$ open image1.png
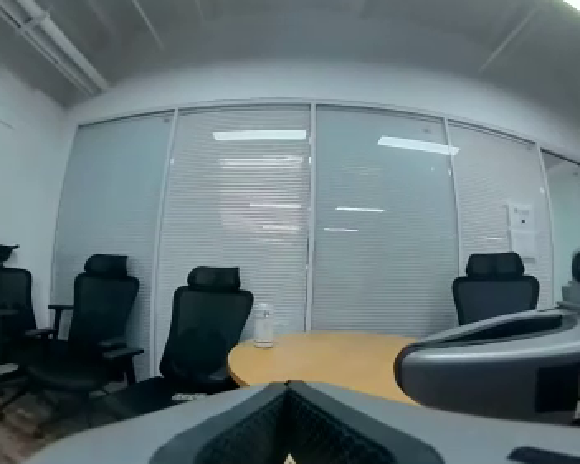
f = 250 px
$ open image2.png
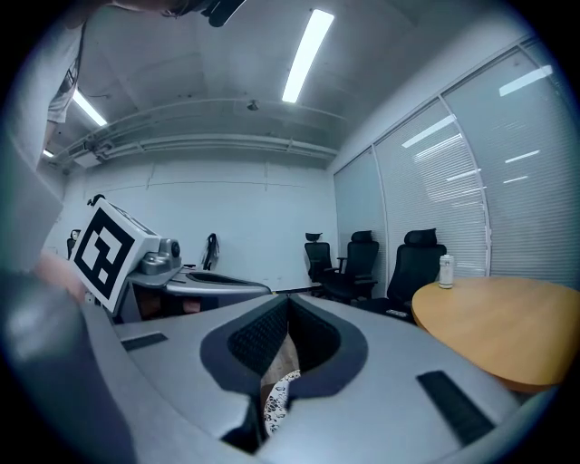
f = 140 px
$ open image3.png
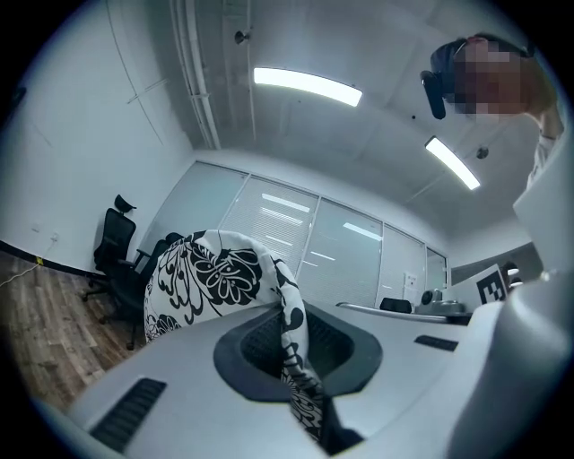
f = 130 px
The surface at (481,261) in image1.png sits 1.31 m from the camera.
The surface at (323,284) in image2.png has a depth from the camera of 1.75 m.
